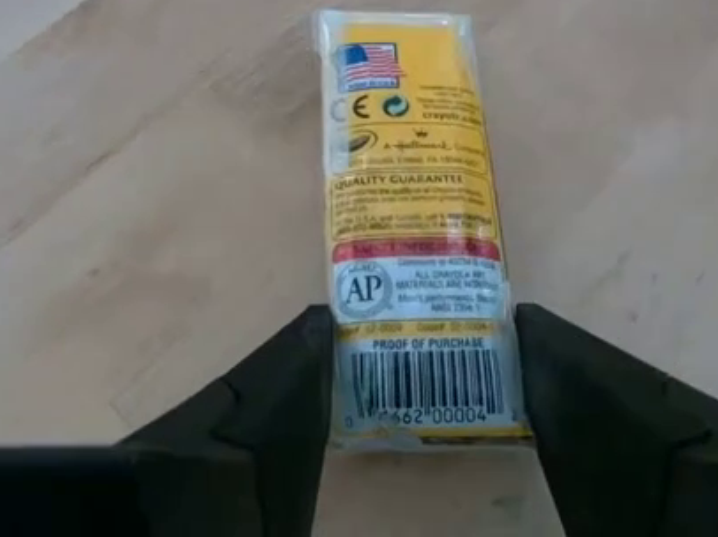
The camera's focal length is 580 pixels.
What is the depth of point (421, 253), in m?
0.097
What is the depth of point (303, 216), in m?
0.121
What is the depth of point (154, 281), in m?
0.117
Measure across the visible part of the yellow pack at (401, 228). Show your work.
Real size ≈ 3.1 cm
Edge pixels: (326, 232), (500, 225)
Apparent size = √((500 - 326)² + (232 - 225)²) = 174 px
